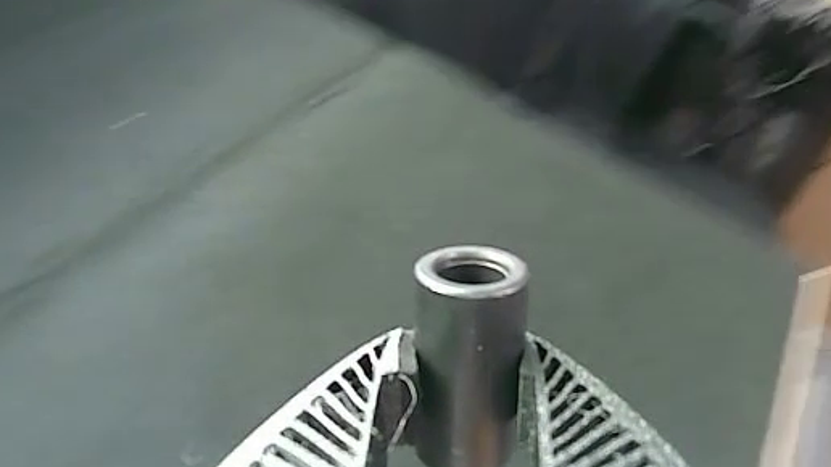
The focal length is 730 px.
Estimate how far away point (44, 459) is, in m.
0.253
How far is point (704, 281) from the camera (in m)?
0.403
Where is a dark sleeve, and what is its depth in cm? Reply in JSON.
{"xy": [471, 303], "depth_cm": 11.8}
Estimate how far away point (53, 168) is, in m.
0.348
